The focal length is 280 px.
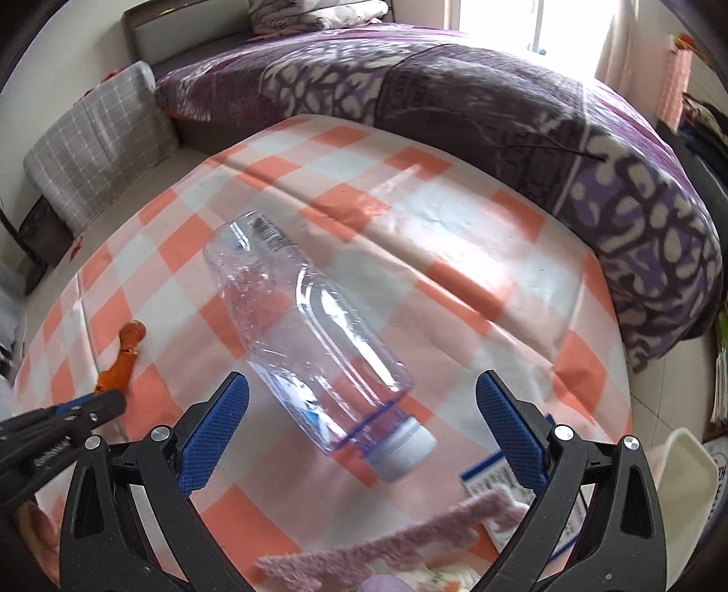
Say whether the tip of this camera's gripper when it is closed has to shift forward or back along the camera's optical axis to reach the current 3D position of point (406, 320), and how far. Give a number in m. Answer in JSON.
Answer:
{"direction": "forward", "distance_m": 0.041}

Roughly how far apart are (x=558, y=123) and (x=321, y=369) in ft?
1.07

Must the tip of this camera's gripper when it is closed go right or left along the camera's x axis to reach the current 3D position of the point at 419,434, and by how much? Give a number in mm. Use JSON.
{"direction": "right", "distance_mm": 23}

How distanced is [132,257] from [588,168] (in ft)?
1.62

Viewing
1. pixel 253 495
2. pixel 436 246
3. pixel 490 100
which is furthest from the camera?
pixel 490 100

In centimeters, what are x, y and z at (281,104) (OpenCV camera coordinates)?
(-15.1, -35.2, 40.8)

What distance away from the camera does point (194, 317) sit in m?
0.18

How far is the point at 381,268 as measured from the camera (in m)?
0.19

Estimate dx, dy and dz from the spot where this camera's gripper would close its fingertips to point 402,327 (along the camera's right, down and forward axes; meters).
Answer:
(0.022, -0.018, 0.040)

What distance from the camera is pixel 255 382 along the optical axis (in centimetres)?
15.8

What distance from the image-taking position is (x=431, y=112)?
0.28 metres

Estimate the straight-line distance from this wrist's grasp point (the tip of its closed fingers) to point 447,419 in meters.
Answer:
0.06

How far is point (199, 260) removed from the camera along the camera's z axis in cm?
21.1

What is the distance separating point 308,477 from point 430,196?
230 mm

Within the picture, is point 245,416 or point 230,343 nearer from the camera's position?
point 245,416

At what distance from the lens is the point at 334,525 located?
0.11m

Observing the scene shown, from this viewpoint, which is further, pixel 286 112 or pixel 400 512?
pixel 286 112

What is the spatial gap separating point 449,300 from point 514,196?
6.34 inches

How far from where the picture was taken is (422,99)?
0.27m

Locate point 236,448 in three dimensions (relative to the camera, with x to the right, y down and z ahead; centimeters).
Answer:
(-7.6, 9.0, 13.7)

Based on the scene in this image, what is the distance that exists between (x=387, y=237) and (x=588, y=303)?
0.18 m

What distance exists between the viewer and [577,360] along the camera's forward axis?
5.99 inches

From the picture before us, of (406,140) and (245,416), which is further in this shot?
(406,140)

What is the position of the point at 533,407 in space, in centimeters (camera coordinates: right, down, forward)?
(5.7, 3.7, 7.7)

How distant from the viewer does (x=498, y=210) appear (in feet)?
0.74

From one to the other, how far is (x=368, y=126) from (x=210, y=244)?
0.27 meters

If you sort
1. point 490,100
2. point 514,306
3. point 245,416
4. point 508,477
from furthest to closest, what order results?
point 490,100, point 514,306, point 245,416, point 508,477
